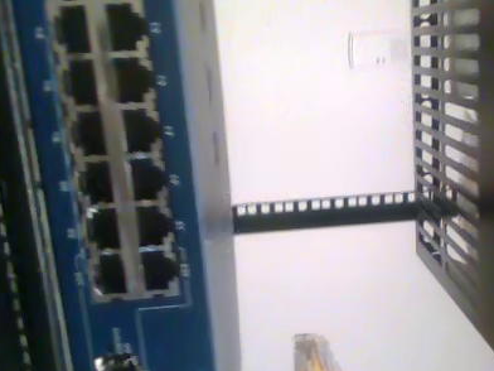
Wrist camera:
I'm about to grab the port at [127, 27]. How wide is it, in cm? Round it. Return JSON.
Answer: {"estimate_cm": 1}
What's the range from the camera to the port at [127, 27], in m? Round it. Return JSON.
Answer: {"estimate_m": 0.21}
